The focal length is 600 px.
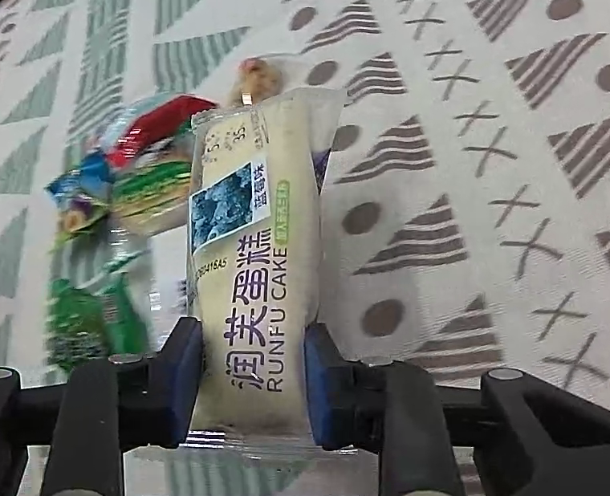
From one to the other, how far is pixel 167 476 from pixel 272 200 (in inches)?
5.61

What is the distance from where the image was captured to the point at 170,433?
9.5cm

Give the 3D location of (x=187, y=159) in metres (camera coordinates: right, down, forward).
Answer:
(-0.057, -0.043, 0.284)

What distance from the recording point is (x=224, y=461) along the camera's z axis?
0.714ft

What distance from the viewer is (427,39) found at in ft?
0.868

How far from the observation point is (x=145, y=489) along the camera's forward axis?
230 millimetres

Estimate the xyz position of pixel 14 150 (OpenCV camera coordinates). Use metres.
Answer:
(-0.222, -0.072, 0.415)

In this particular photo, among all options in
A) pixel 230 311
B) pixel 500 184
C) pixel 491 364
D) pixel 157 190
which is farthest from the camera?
pixel 157 190

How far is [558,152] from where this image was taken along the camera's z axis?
0.678 feet

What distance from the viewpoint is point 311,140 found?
157mm

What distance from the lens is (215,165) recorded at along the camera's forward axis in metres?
0.159

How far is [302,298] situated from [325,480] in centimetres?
8.6

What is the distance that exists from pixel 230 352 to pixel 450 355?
0.096 m

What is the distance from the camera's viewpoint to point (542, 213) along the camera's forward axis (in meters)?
0.201

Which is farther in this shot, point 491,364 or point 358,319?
point 358,319

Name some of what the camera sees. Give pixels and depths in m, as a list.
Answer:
- cream Runfu cake packet (254, 254): 0.140 m

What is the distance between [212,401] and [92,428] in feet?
0.186

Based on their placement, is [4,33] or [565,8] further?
[4,33]
